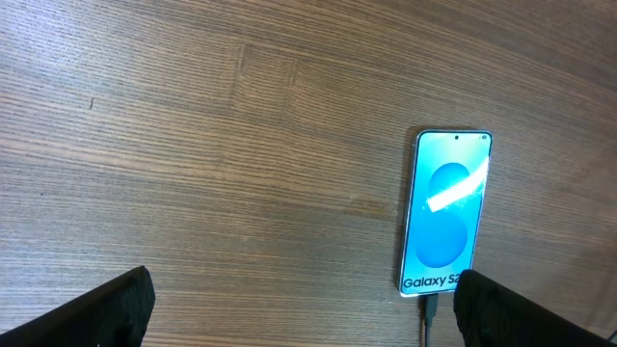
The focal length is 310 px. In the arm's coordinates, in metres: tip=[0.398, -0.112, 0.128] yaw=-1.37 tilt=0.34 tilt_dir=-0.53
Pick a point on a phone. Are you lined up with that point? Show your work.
Phone: pixel (453, 150)
Going straight down, the gripper lands at: (263, 182)
Error right in the image ≈ 0.151 m
Error up in the image ≈ 0.020 m
Image right, in the arm's axes = (cos(yaw), sin(yaw)) = (cos(-1.37), sin(-1.37)) = (0.199, -0.980)
Image up, in the arm's axes = (-sin(yaw), cos(yaw)) = (0.980, 0.199)
Move = error right × image right + error up × image up = 0.151 × (0.199, -0.980) + 0.020 × (0.980, 0.199) = (0.050, -0.144) m
Target = tip + move = (0.398, -0.112) + (0.050, -0.144) = (0.448, -0.256) m
Distance to move = √(0.050² + (-0.144)²) = 0.152 m
Lined up (within 0.02 m)? 0.152 ≥ 0.02, so no
